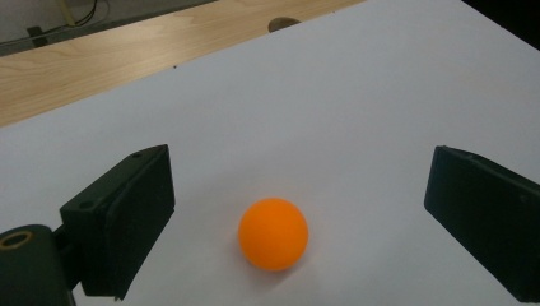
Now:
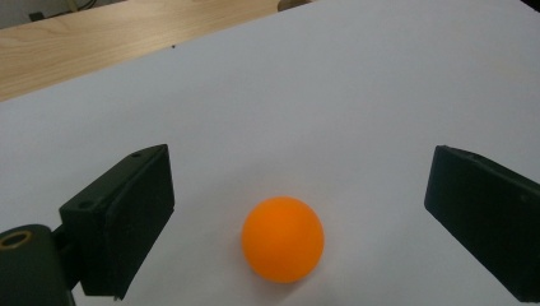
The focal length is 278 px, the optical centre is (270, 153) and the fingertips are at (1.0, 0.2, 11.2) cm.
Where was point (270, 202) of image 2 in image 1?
[262, 203]
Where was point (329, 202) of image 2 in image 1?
[315, 203]
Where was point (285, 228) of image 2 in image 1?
[274, 225]
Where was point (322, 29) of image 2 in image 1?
[311, 47]
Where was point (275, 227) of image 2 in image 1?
[267, 224]
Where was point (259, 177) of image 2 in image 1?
[251, 182]
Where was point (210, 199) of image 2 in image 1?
[208, 202]
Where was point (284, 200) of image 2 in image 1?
[274, 201]
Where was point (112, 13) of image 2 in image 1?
[118, 35]
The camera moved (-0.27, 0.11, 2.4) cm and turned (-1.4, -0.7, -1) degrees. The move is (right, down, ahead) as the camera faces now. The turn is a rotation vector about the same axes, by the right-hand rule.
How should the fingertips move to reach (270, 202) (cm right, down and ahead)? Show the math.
In image 1: (262, 203)
Lens distortion: small
With the camera's turn undone = (262, 203) rotated by (1.4, 0.7, 1) degrees = (265, 196)
Disparity in y = 196 - 202 = -6 px, too small to triangulate
Depth by eye ≈ 13.3 cm
Right of the camera = (x - centre x) · depth / focal length = (270 - 270) · 13.3 / 278 = 0.0 cm
Down from the camera = (y - centre y) · depth / focal length = (202 - 153) · 13.3 / 278 = 2.3 cm
Offset = (right, down, depth) - fingertips = (0.0, 2.3, 13.3) - (1.0, 0.2, 11.2) = (-1.0, 2.1, 2.1) cm
Would the fingertips close on that exact spot? no
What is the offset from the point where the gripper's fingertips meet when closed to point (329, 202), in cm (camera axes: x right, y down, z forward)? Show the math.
In image 1: (315, 203)
Lens distortion: small, but the parallax is too slight for a reliable depth
Depth by eye ≈ 17.1 cm
Right of the camera = (x - centre x) · depth / focal length = (329 - 270) · 17.1 / 278 = 3.6 cm
Down from the camera = (y - centre y) · depth / focal length = (202 - 153) · 17.1 / 278 = 3.0 cm
Offset = (right, down, depth) - fingertips = (3.6, 3.0, 17.1) - (1.0, 0.2, 11.2) = (2.6, 2.8, 5.9) cm
Would the fingertips close on that exact spot? no
